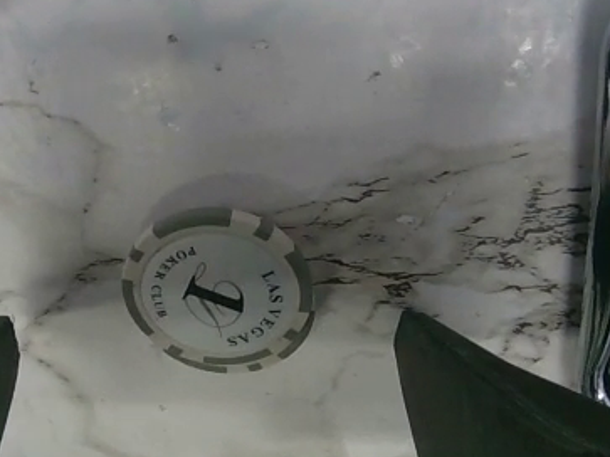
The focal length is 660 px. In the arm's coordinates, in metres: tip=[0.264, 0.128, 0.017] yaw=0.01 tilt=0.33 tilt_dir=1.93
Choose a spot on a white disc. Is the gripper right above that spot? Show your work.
White disc: at (219, 291)
Where the gripper would land: (208, 319)
Gap right in the picture ≈ 0.003 m
Gap up in the picture ≈ 0.008 m
Picture right, in the arm's axes = (cos(yaw), sin(yaw)) = (cos(0.01), sin(0.01)) = (1.000, 0.010)
Picture up, in the arm's axes = (-sin(yaw), cos(yaw)) = (-0.010, 1.000)
Move = gap right * picture right + gap up * picture up = 0.003 * (1.000, 0.010) + 0.008 * (-0.010, 1.000) = (0.003, 0.008) m
Target = tip + move = (0.264, 0.128) + (0.003, 0.008) = (0.267, 0.136) m
Distance to move = sqrt(0.003^2 + 0.008^2) = 0.009 m
Lined up (within 0.02 m)? 0.009 < 0.02, so yes
